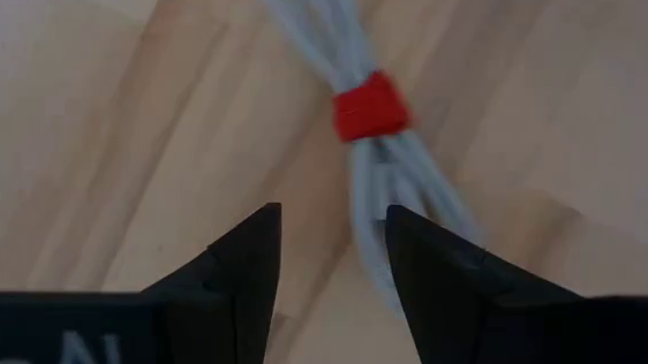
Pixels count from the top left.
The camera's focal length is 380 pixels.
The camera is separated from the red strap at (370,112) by 4.4 inches.
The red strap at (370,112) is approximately 0.8 inches in width.
